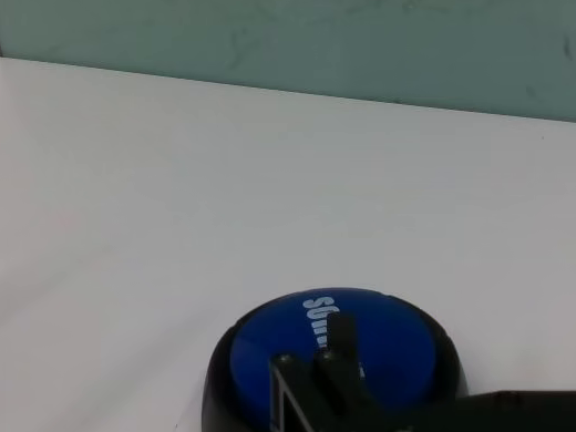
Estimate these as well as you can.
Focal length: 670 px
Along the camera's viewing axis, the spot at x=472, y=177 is 40 cm out.
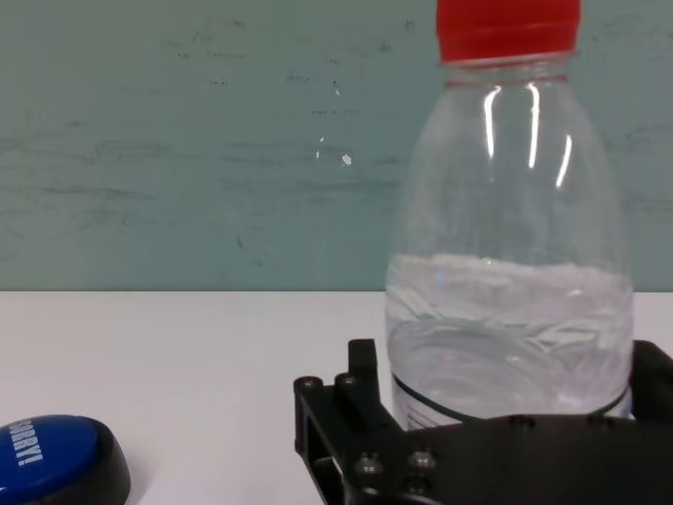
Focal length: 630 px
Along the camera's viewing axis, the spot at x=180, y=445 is 38 cm out.
